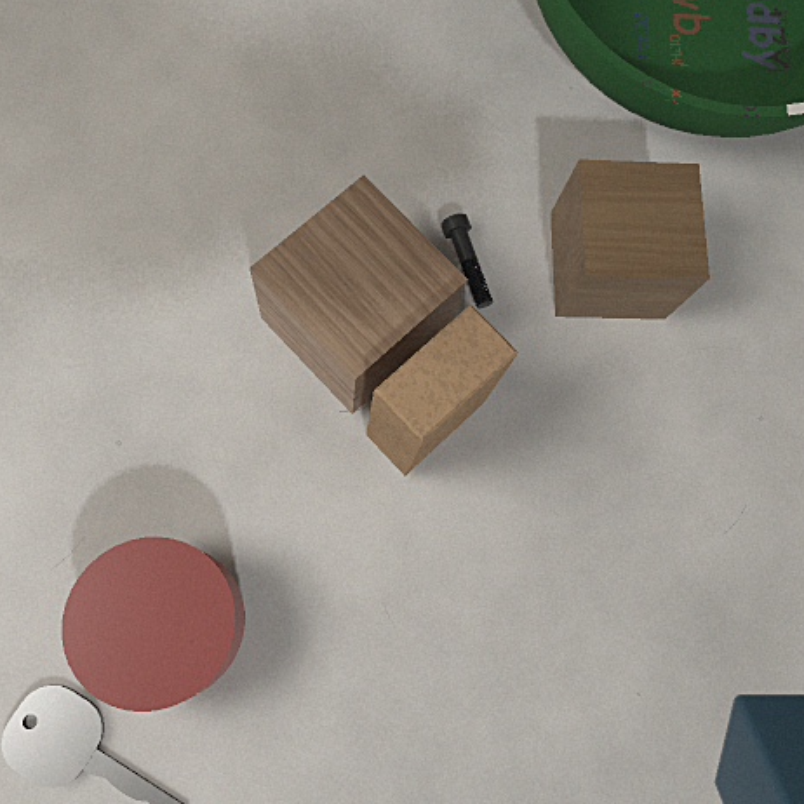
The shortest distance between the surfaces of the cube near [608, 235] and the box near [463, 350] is 4cm.
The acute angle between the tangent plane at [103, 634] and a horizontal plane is 0 deg.
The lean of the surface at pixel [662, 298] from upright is 0 deg.
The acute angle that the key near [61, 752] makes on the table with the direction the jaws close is 30 deg.
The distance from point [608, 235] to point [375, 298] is 7cm.
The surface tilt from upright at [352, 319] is 90 deg.
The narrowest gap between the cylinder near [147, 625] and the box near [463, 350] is 6cm.
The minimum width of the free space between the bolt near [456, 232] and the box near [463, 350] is 2cm.
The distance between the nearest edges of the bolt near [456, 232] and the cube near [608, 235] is 2cm.
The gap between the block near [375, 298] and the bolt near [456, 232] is 1cm.
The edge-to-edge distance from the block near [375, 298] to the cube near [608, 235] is 4cm.
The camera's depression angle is 76 deg.
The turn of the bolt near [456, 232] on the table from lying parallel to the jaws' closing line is 71 deg.
